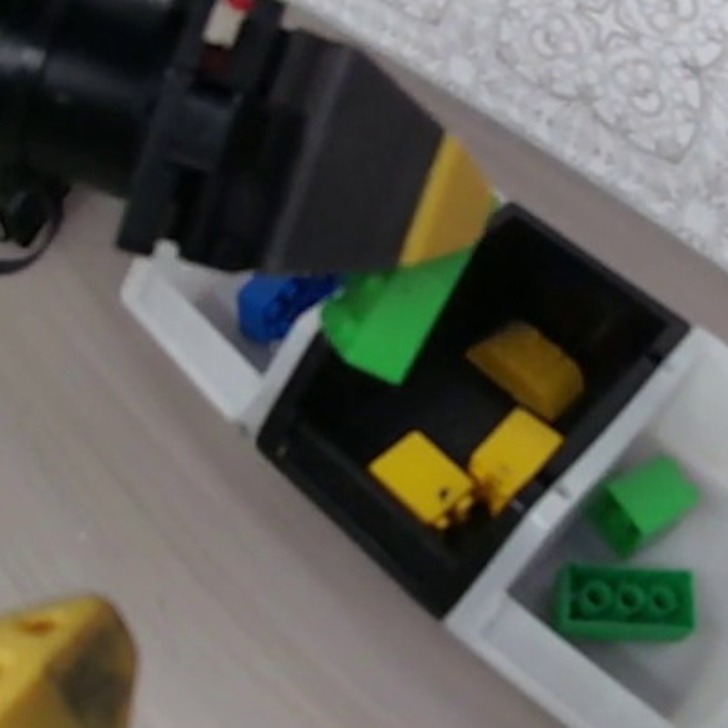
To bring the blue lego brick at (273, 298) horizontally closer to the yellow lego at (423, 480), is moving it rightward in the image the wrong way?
no
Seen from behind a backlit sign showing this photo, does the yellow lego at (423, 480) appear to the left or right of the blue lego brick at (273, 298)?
left
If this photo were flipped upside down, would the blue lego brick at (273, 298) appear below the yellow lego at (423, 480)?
yes
